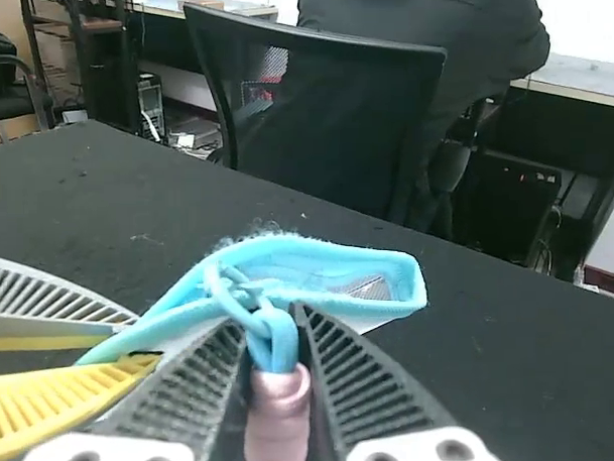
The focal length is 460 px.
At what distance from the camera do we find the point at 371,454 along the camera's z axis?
7.9 cm

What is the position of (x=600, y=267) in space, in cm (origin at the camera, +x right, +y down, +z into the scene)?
(99.5, 12.6, 155.6)

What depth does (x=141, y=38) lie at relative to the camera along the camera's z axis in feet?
6.41

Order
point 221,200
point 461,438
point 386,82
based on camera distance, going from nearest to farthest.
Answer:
point 461,438, point 221,200, point 386,82

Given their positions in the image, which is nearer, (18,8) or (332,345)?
(332,345)

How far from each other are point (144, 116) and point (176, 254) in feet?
5.74

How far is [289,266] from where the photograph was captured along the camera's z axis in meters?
0.16

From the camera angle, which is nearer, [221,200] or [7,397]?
[7,397]

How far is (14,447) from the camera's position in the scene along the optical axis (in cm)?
12.3

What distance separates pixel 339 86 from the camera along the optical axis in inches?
26.78

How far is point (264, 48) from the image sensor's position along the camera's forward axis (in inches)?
28.16

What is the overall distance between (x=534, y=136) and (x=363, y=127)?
87.5 centimetres

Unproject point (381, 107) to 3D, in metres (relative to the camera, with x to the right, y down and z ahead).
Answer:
(0.111, -0.183, 0.680)

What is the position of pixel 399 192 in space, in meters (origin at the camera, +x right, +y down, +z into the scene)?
(0.152, -0.063, 0.747)

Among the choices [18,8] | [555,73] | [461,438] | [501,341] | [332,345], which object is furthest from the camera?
[18,8]

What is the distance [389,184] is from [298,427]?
25.74 inches

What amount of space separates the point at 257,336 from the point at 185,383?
0.086 feet

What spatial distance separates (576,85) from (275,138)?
2.877 ft

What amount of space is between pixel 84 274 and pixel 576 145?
1362 mm

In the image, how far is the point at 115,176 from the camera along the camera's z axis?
0.55 metres

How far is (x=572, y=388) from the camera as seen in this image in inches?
13.14

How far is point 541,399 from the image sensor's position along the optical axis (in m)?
0.33

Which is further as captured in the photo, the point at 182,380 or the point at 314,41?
the point at 314,41
